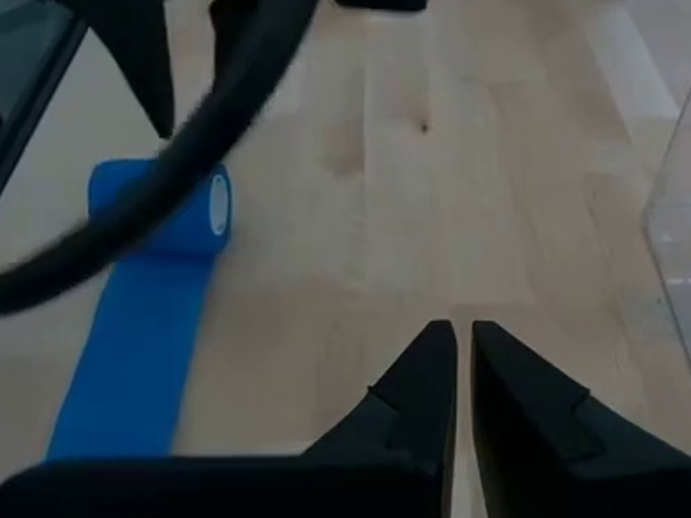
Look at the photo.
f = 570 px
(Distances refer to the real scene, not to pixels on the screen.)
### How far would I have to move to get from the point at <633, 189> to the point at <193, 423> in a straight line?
about 27.0cm

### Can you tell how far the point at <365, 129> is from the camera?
about 36.1cm

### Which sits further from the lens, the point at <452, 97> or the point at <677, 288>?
the point at <452, 97>

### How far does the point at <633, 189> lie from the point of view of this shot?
about 32.5cm

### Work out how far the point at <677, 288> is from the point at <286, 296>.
about 20.1cm

